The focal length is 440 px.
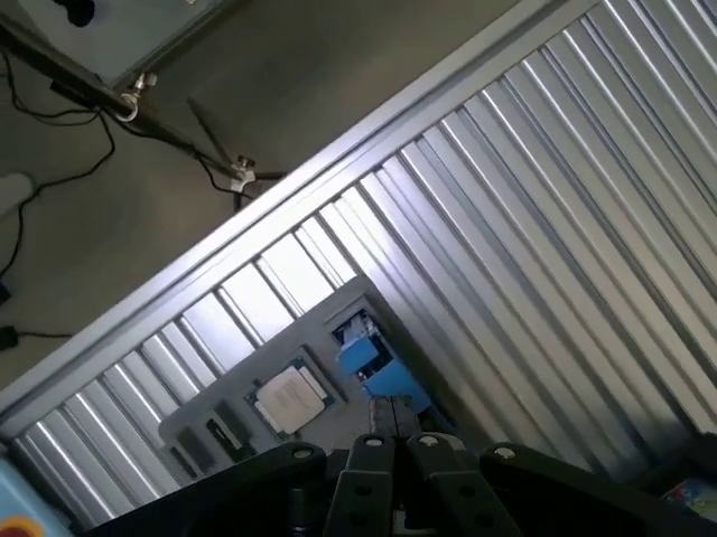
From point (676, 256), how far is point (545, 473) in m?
0.338

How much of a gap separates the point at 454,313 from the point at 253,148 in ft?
3.104

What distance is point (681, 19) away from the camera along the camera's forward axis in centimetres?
34.7

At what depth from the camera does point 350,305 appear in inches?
12.84

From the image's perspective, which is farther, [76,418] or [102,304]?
[102,304]

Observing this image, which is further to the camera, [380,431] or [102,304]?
[102,304]

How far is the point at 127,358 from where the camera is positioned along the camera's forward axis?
1.151 ft

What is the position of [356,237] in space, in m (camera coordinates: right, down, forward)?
(-0.001, -0.028, 0.349)

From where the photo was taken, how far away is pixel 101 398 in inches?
13.83

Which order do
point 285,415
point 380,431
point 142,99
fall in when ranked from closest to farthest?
1. point 380,431
2. point 285,415
3. point 142,99

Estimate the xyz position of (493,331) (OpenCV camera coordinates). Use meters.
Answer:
(0.108, 0.046, 0.350)

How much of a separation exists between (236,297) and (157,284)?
6.4 centimetres

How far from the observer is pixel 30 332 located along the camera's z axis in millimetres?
1179

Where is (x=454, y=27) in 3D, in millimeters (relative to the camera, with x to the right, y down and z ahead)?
(254, -650, 1153)

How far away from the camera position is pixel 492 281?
1.149 ft

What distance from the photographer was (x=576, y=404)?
352 mm

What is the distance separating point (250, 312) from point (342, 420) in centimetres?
11.2

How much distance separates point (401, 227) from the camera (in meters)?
0.349

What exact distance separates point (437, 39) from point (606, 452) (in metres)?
1.102

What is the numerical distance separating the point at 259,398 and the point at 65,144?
1.186 meters

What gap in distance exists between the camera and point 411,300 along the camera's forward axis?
1.150 ft

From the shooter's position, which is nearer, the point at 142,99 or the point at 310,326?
the point at 310,326

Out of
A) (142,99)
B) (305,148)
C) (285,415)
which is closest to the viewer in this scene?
(285,415)
